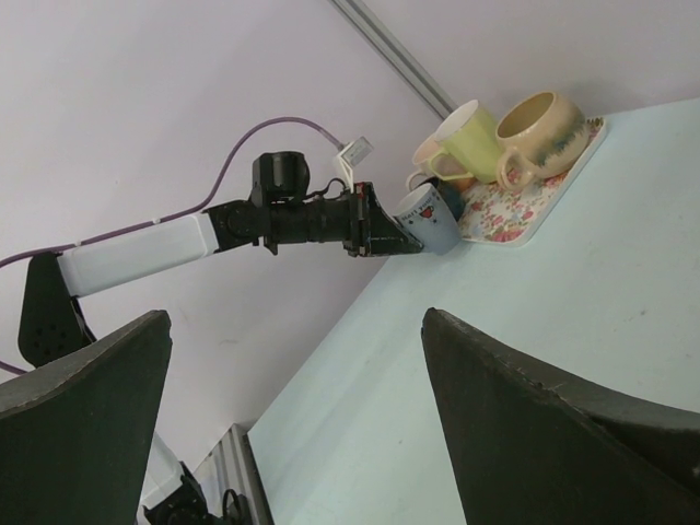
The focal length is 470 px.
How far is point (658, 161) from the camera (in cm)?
50.0
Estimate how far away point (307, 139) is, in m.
0.86
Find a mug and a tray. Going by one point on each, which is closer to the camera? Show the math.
Mug: pixel (544, 130), depth ~ 56.8 cm
Tray: pixel (504, 216), depth ~ 65.2 cm
Comparison: 56.8 < 65.2
Answer: mug
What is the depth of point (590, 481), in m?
0.07
